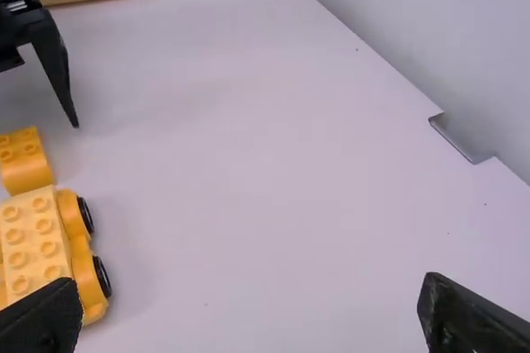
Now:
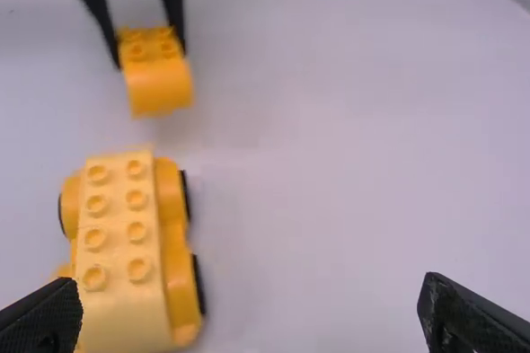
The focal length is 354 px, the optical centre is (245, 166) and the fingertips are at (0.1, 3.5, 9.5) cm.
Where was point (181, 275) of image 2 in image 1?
[86, 271]
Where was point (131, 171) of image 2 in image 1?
[37, 206]
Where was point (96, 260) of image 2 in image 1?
[21, 273]
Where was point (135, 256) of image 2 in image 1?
[49, 265]
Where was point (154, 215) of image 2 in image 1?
[60, 234]
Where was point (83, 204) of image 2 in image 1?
[4, 236]
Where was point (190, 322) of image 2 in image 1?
[98, 303]
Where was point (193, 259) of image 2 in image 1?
[95, 259]
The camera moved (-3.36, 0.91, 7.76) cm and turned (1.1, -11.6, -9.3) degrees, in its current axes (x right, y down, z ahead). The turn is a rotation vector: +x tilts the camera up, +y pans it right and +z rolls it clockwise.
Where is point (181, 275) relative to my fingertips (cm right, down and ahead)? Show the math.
Same point in image 1: (86, 271)
Lens distortion: small, but the parallax is too slight for a reliable depth
Estimated depth: about 14.2 cm
Right of the camera = (x - centre x) * depth / focal length = (181 - 245) * 14.2 / 354 = -2.6 cm
Down from the camera = (y - centre y) * depth / focal length = (275 - 166) * 14.2 / 354 = 4.4 cm
Offset = (right, down, depth) - fingertips = (-2.6, 4.4, 14.2) - (0.1, 3.5, 9.5) = (-2.7, 0.9, 4.7) cm
Between the fingers? no
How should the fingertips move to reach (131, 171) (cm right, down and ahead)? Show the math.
Same point in image 1: (37, 206)
Lens distortion: small, but the parallax is too slight for a reliable depth
Estimated depth: about 16.0 cm
Right of the camera = (x - centre x) * depth / focal length = (131 - 245) * 16.0 / 354 = -5.2 cm
Down from the camera = (y - centre y) * depth / focal length = (171 - 166) * 16.0 / 354 = 0.2 cm
Offset = (right, down, depth) - fingertips = (-5.2, 0.2, 16.0) - (0.1, 3.5, 9.5) = (-5.3, -3.3, 6.5) cm
Between the fingers? no
